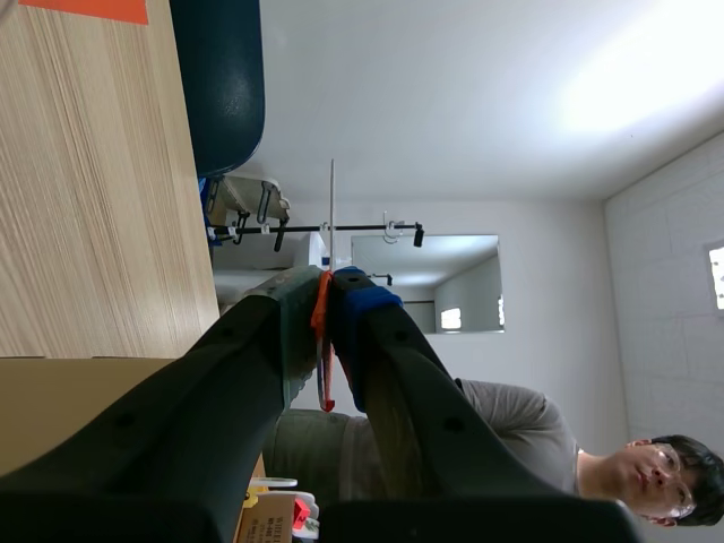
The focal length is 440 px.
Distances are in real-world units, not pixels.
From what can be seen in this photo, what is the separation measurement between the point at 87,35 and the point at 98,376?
251mm

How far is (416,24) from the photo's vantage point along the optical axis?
125.5cm

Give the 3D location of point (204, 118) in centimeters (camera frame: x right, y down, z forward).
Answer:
(-19.0, -17.4, 50.6)

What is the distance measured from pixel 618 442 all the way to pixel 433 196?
178.2cm

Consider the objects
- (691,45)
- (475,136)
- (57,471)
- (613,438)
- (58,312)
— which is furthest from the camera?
(613,438)

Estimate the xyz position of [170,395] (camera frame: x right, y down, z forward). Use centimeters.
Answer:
(-3.1, 2.0, 6.9)

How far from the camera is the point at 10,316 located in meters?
0.230

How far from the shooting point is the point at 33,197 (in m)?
0.247

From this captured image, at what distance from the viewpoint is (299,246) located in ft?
7.840

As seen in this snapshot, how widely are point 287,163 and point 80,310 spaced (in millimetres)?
1903

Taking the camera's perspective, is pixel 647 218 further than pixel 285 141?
Yes

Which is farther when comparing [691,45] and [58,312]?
[691,45]

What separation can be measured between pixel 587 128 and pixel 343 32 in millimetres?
1136

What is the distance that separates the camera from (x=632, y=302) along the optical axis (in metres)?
2.456

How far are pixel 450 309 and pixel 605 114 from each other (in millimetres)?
1709

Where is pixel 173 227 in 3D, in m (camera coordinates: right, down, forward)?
(-0.198, -0.042, 0.447)

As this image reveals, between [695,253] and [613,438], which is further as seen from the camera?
[613,438]

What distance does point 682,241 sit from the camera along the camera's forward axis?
81.91 inches

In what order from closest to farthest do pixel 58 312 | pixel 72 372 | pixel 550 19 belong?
pixel 72 372
pixel 58 312
pixel 550 19

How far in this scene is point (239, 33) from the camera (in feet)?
1.650

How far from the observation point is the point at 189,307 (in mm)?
489

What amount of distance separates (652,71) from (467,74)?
2.036 feet

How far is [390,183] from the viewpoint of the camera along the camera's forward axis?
2394mm
